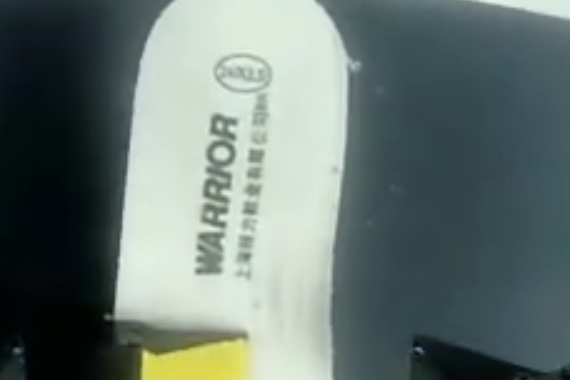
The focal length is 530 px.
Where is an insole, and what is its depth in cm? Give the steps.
Position in the image: (241, 93)
Opposite edges: (119, 273), (331, 284)
Apparent size = √((331 - 119)² + (284 - 273)²) = 212 px
Actual size ≈ 6.8 cm
Depth = focal length × actual size / apparent size = 530 × 6.8 / 212 = 17.0 cm
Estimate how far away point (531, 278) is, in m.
0.348
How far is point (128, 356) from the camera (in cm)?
14.3
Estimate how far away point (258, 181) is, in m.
0.161
